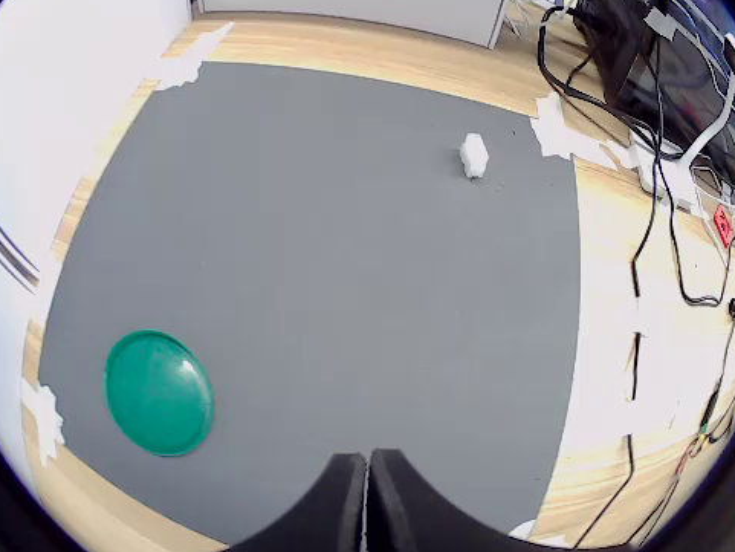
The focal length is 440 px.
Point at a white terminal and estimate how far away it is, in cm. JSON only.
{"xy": [474, 158], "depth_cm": 30.6}
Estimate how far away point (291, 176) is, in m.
0.309
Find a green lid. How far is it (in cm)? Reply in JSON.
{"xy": [156, 392], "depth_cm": 22.2}
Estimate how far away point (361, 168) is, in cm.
31.4
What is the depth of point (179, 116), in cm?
33.6
